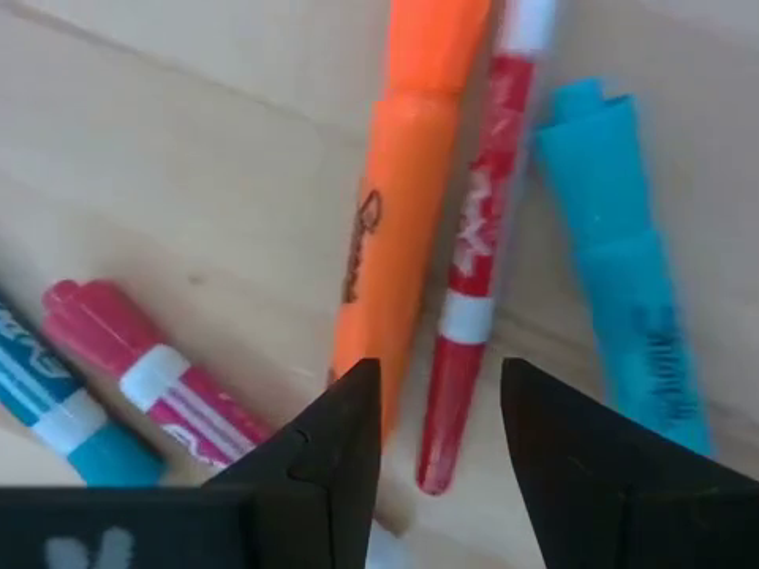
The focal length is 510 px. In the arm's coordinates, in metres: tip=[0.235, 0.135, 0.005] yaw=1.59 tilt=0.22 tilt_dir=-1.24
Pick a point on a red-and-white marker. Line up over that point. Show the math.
Red-and-white marker: at (522, 45)
Where the gripper would land: (445, 357)
Gap right in the picture ~ 0.010 m
Gap up in the picture ~ 0.064 m
Picture right, in the arm's axes = (cos(yaw), sin(yaw)) = (cos(1.59), sin(1.59)) = (-0.019, 1.000)
Picture up, in the arm's axes = (-sin(yaw), cos(yaw)) = (-1.000, -0.019)
Move = gap right * picture right + gap up * picture up = 0.010 * (-0.019, 1.000) + 0.064 * (-1.000, -0.019) = (-0.064, 0.009) m
Target = tip + move = (0.235, 0.135) + (-0.064, 0.009) = (0.171, 0.144) m
Length of the move = sqrt((-0.064)**2 + 0.009**2) = 0.065 m
Lined up before moving (within 0.02 m)? 0.065 >= 0.02, so no
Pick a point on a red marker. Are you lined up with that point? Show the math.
Red marker: at (97, 323)
Where the gripper would land: (445, 357)
Gap right in the picture ~ -0.088 m
Gap up in the picture ~ 0.001 m
Picture right, in the arm's axes = (cos(yaw), sin(yaw)) = (cos(1.59), sin(1.59)) = (-0.019, 1.000)
Picture up, in the arm's axes = (-sin(yaw), cos(yaw)) = (-1.000, -0.019)
Move = gap right * picture right + gap up * picture up = -0.088 * (-0.019, 1.000) + 0.001 * (-1.000, -0.019) = (0.001, -0.088) m
Target = tip + move = (0.235, 0.135) + (0.001, -0.088) = (0.236, 0.047) m
Length of the move = sqrt(0.001**2 + (-0.088)**2) = 0.088 m
Lined up (within 0.02 m)? 0.088 >= 0.02, so no
